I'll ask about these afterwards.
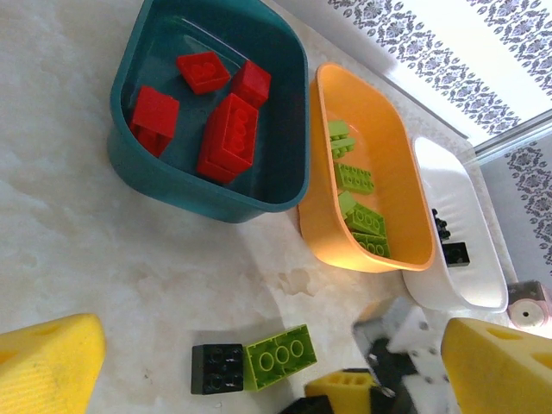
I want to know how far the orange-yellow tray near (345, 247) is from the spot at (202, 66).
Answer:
220 mm
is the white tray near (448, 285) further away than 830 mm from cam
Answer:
Nope
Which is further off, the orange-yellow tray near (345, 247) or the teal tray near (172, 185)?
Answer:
The orange-yellow tray
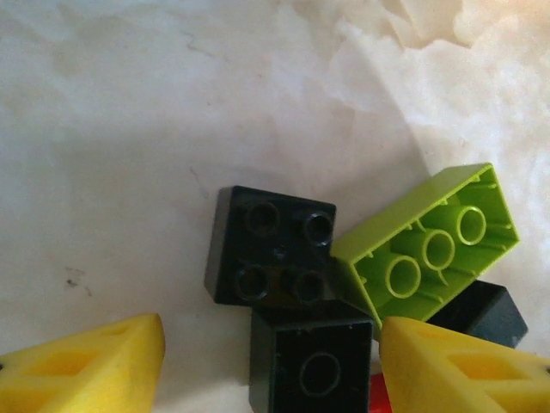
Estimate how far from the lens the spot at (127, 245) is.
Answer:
97 mm
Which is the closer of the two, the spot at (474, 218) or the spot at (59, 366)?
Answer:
The spot at (59, 366)
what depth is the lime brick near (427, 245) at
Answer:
106 mm
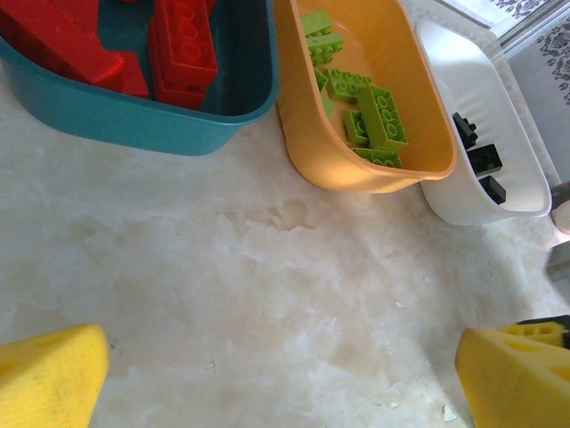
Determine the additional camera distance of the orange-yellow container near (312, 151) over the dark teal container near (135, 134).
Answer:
60 mm
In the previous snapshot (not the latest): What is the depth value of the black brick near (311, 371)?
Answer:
93 mm
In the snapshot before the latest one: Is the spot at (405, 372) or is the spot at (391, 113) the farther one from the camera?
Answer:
The spot at (391, 113)
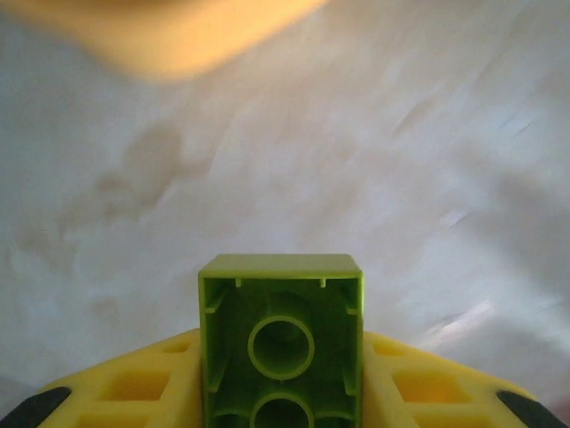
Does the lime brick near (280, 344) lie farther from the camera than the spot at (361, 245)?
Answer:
Nope
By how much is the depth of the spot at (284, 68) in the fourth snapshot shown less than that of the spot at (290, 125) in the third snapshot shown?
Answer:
132 mm
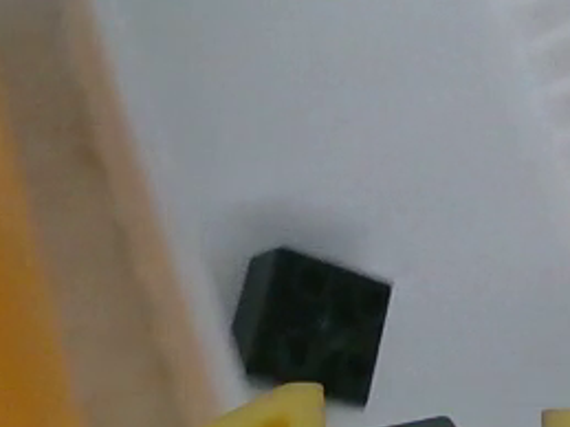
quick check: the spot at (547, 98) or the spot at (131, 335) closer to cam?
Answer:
The spot at (131, 335)
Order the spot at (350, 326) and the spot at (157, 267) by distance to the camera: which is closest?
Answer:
The spot at (157, 267)
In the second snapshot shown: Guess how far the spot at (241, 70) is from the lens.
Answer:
107 mm
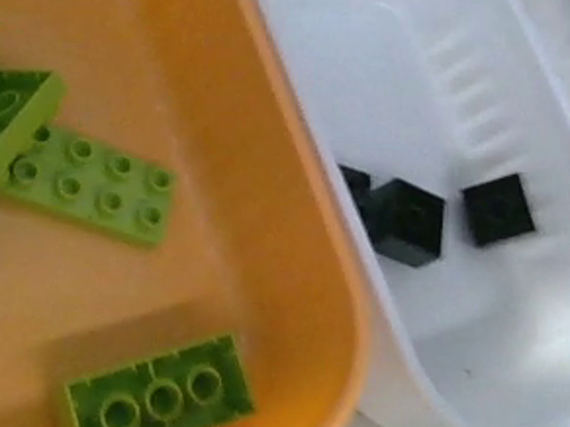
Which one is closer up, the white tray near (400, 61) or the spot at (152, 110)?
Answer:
The spot at (152, 110)
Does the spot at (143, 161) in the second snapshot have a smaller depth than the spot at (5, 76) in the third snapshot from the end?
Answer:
Yep
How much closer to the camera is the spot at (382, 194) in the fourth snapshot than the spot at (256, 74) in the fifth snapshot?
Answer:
73 mm
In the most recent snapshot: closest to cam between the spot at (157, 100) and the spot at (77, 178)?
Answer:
The spot at (77, 178)
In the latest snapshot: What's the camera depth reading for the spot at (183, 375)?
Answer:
282 mm
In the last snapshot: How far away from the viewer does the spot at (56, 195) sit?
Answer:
286 mm
